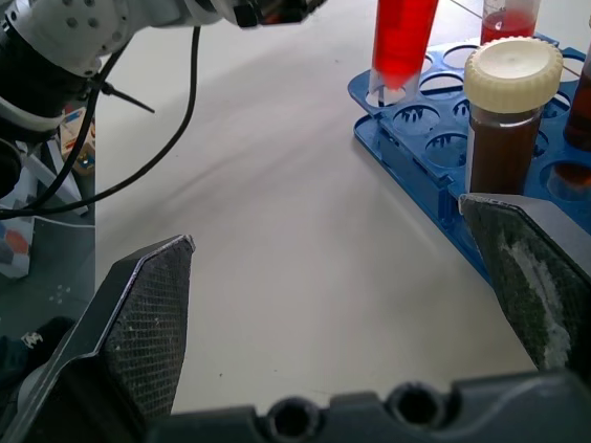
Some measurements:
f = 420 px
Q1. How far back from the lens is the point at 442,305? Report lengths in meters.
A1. 0.231 m

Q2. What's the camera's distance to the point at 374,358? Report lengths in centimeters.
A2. 21.8 cm

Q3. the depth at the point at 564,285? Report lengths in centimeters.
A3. 6.5 cm

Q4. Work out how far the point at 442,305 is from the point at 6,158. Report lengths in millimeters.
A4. 284 mm

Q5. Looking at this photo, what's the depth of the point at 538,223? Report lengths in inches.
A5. 2.9 in

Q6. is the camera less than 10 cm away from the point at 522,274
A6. yes

